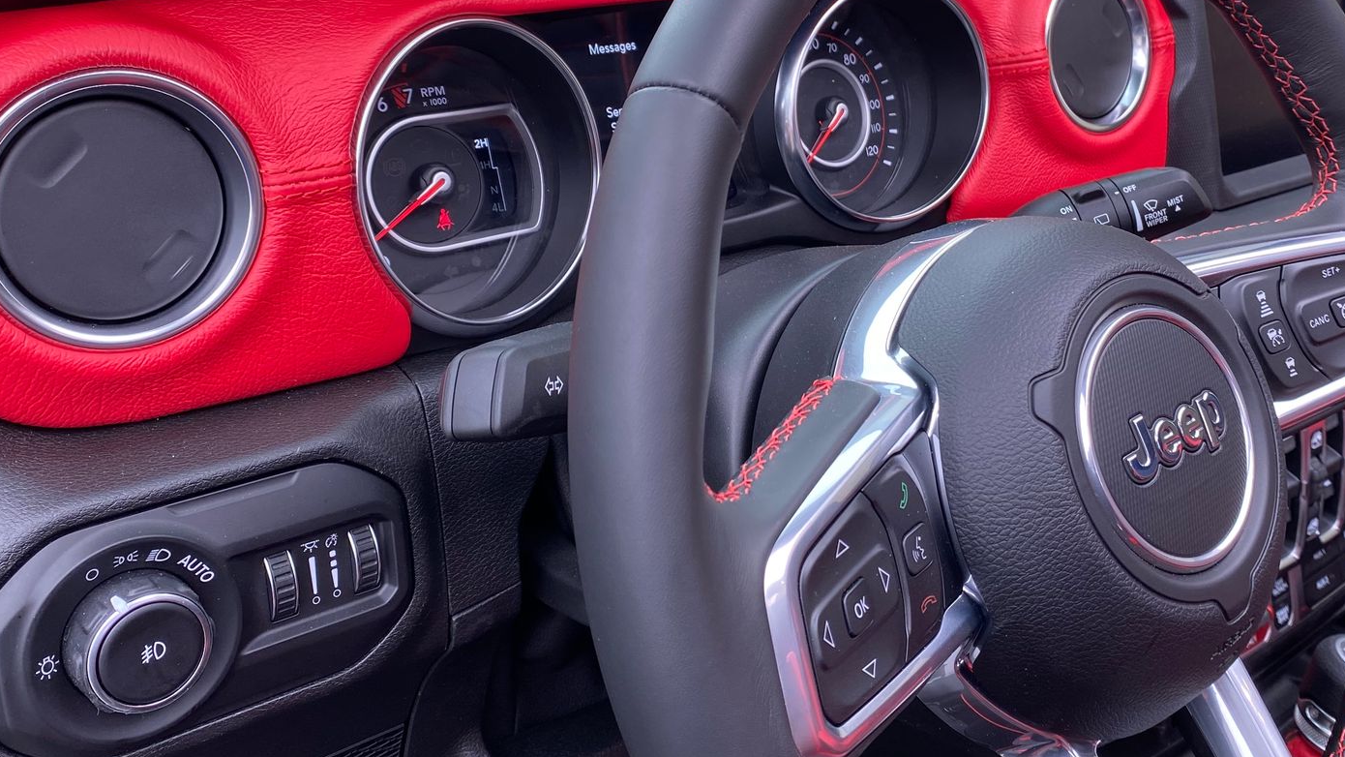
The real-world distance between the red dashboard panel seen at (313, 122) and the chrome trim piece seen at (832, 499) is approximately 30.6 cm.
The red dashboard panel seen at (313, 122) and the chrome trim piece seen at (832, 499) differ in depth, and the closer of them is the chrome trim piece.
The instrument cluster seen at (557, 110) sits 97.1 cm from the camera.
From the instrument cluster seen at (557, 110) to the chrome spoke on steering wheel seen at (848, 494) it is 34.4 cm.
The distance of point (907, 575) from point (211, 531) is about 28.2 cm.
